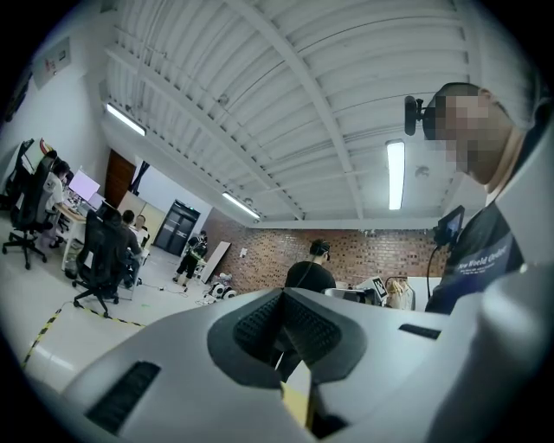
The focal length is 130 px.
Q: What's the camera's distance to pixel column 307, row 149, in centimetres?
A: I'd say 153.0 centimetres.
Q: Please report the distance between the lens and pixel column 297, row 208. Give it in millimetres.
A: About 2758 millimetres.
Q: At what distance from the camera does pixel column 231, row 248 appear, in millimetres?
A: The depth is 4210 millimetres.
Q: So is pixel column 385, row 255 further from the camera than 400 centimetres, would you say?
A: No.
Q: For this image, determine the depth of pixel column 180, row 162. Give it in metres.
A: Roughly 2.157 metres.
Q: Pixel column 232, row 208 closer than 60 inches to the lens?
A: No.
